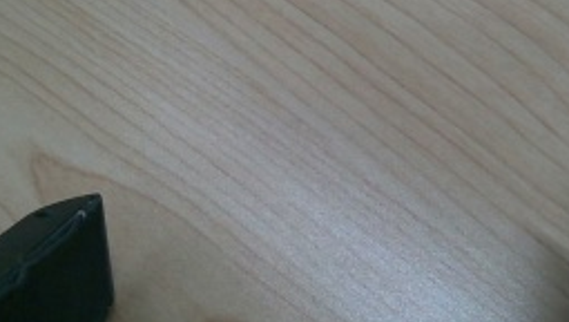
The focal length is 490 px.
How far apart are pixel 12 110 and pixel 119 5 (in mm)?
40

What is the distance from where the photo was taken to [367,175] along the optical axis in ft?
0.360

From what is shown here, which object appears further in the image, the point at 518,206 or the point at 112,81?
the point at 112,81

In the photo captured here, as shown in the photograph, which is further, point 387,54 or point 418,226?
point 387,54

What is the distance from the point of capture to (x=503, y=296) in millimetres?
96

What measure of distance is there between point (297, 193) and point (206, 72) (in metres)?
0.041

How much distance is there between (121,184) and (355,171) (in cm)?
5.3

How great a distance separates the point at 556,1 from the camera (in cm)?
13.2

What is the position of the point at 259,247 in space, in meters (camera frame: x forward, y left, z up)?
(0.103, 0.005, -0.018)

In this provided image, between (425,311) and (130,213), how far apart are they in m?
0.066

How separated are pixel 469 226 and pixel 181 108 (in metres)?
0.073

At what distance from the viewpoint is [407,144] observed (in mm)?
113

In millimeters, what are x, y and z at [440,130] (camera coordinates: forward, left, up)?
(115, -37, 7)

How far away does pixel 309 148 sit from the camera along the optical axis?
114 millimetres

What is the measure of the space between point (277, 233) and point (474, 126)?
0.176ft

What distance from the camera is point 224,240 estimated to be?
10.4 centimetres

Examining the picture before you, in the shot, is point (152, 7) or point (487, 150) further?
point (152, 7)

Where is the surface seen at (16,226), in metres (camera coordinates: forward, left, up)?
(0.075, 0.041, -0.010)

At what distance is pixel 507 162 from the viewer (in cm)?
11.0

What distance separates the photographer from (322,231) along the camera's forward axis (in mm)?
104

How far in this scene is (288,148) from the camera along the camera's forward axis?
114mm
